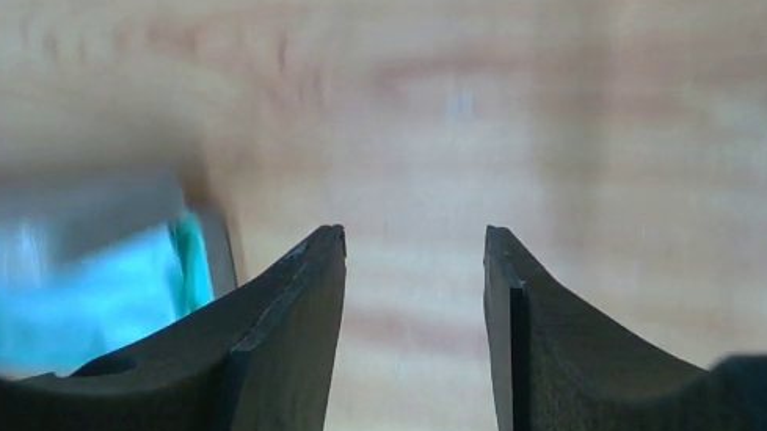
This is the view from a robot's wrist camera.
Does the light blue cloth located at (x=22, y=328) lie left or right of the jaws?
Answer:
Left
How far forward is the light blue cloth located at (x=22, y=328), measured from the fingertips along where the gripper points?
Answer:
5.8 cm
